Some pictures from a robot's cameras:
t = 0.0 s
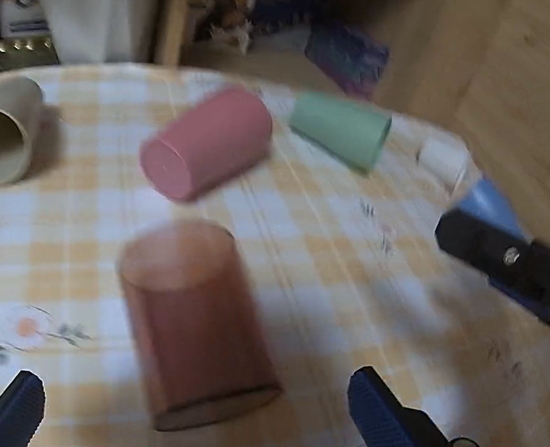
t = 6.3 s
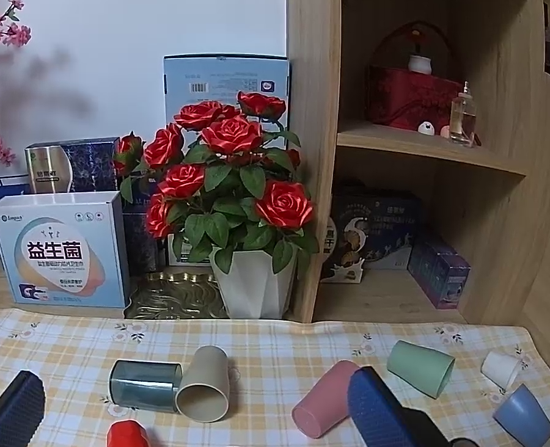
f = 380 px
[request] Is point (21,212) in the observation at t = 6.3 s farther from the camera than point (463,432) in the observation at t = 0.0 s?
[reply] Yes
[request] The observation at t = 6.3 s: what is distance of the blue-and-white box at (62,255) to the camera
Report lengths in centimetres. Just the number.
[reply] 66.4
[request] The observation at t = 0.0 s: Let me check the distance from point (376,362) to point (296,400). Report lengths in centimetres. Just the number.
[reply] 7.3
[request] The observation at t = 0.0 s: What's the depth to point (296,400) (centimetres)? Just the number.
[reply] 21.1
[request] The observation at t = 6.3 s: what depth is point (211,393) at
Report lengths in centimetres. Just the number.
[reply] 50.4
